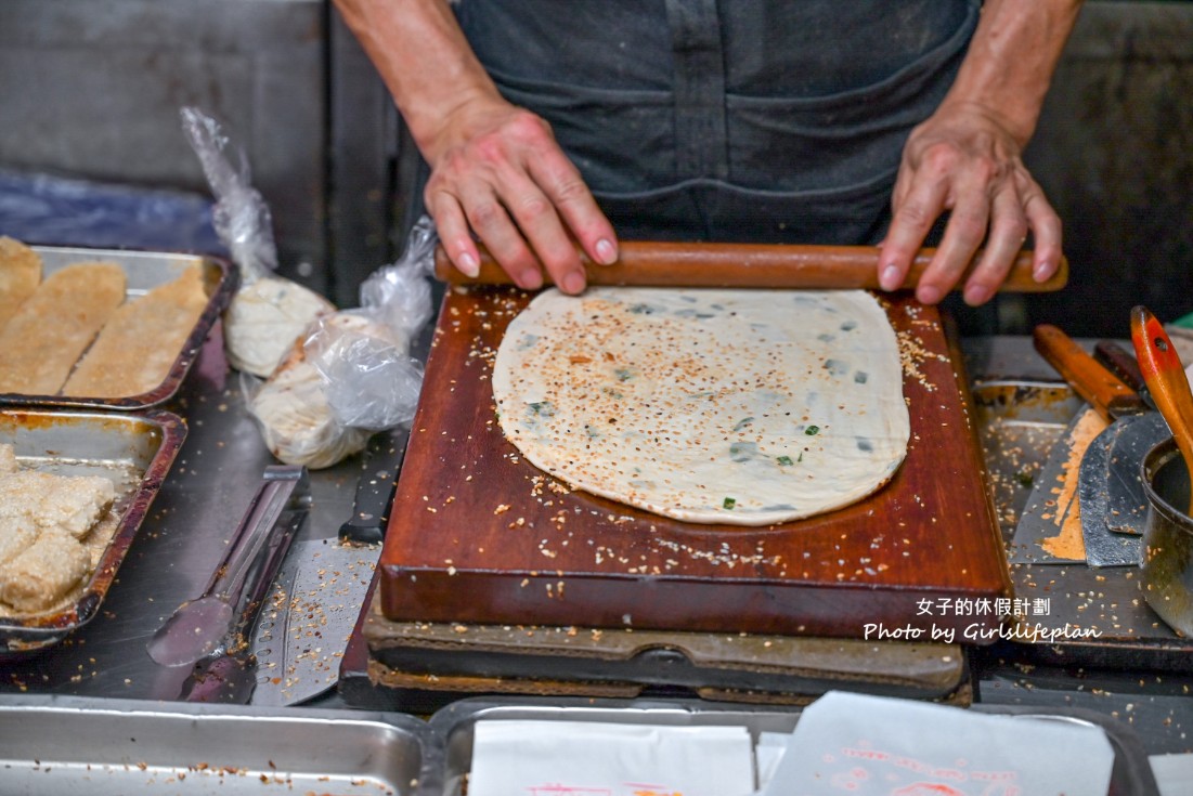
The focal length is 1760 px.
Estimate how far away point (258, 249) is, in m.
1.225
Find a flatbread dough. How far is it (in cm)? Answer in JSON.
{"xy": [708, 399], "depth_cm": 103.9}
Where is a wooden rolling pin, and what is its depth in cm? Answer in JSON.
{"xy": [741, 264], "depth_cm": 112.6}
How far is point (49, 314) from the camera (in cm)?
119.5
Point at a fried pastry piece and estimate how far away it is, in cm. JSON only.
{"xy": [141, 341], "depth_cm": 117.3}
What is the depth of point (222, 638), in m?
0.957
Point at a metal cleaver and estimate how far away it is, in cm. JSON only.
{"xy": [326, 590], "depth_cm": 100.4}
